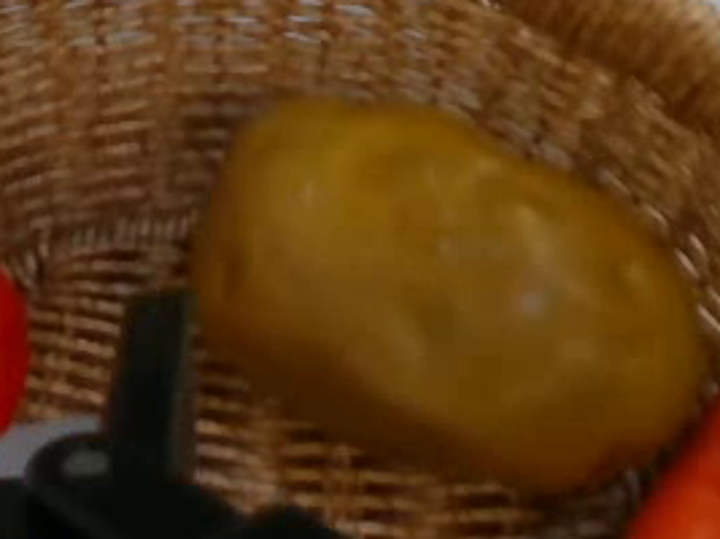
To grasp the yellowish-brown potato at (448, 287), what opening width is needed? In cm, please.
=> 5.9 centimeters
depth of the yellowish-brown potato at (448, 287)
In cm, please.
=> 27.1 centimeters
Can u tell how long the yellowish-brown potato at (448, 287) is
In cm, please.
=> 8.9 centimeters
